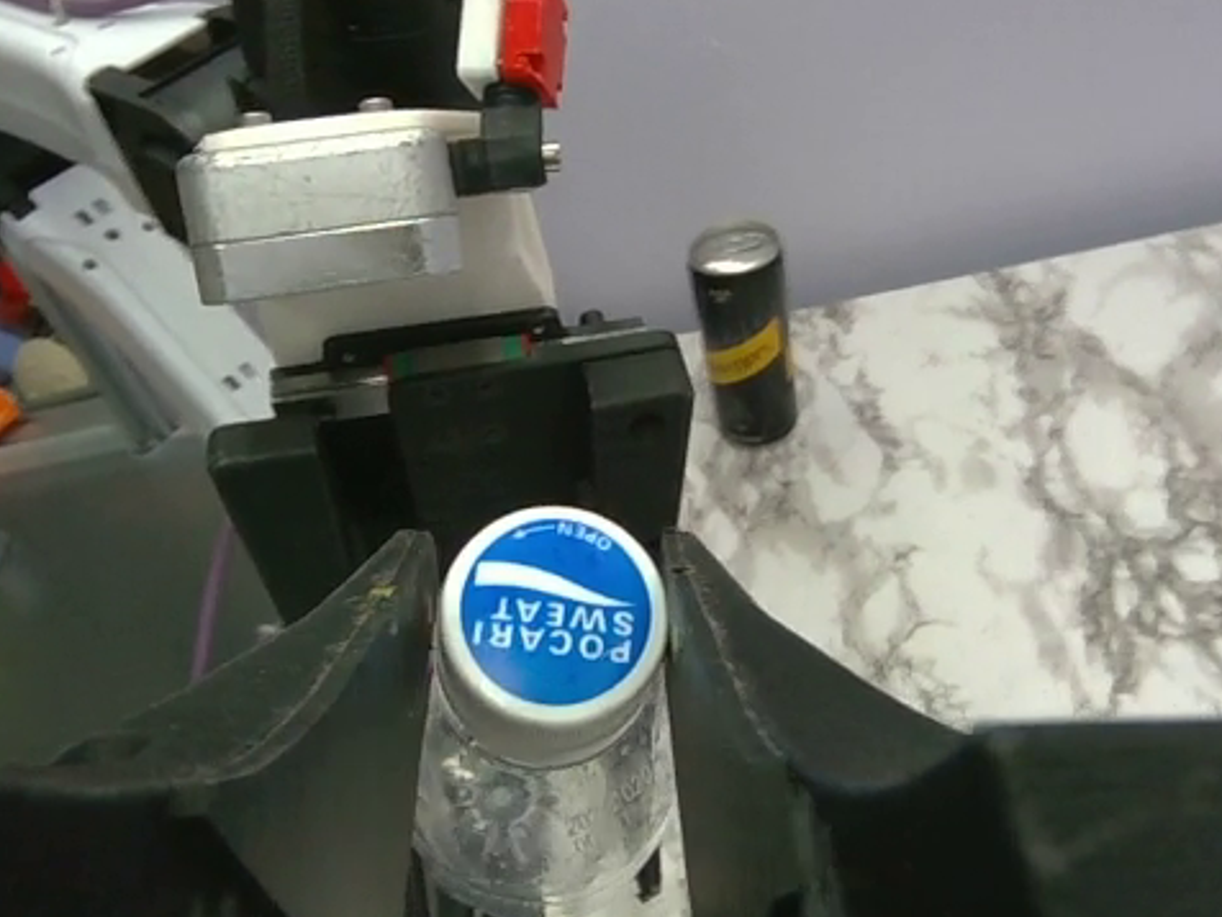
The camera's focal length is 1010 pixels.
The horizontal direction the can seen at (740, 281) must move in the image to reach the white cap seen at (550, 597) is left.
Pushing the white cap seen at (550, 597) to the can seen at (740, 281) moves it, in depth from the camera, farther
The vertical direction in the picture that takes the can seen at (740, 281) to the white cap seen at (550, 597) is down.
